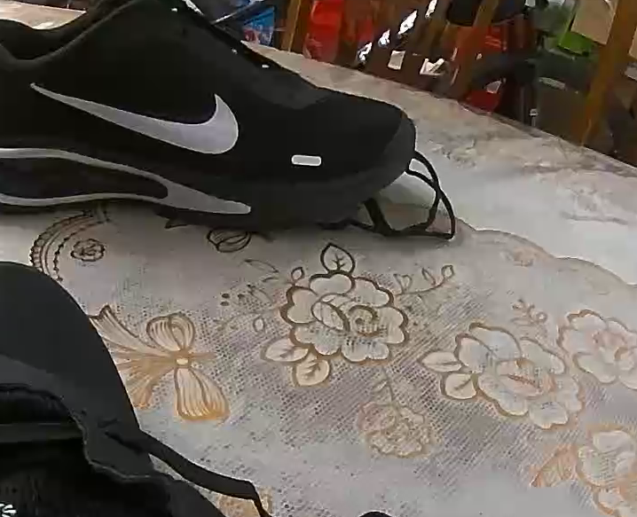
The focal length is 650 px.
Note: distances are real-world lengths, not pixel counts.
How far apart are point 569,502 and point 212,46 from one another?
293mm

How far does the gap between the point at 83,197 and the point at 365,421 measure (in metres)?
0.204

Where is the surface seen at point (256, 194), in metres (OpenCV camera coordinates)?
(-0.034, -0.036, 0.369)

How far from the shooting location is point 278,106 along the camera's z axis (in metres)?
0.366

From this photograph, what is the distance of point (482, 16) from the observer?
117.3 centimetres

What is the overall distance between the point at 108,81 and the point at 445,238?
231mm

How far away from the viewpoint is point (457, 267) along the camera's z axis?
0.404 m

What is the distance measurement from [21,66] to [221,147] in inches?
4.71

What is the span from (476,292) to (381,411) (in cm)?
12.6

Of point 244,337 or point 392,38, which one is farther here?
point 392,38

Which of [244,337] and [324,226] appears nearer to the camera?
[244,337]

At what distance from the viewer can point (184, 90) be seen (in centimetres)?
34.3

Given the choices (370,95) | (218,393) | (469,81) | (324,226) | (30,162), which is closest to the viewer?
(218,393)

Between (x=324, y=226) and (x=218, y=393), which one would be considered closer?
(x=218, y=393)

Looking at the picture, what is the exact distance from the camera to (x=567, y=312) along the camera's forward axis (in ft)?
1.287

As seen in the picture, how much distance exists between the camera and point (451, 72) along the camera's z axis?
147.4 cm

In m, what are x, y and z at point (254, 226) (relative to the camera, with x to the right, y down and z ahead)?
(-0.037, -0.019, 0.382)

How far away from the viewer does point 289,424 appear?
27.7cm

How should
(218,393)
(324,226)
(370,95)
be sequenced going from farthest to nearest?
(370,95)
(324,226)
(218,393)

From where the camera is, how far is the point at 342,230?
0.409m

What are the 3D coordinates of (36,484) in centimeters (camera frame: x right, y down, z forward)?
(-6.7, 4.9, 13.9)

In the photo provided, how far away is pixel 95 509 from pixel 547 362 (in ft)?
0.907

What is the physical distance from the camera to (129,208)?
384 mm
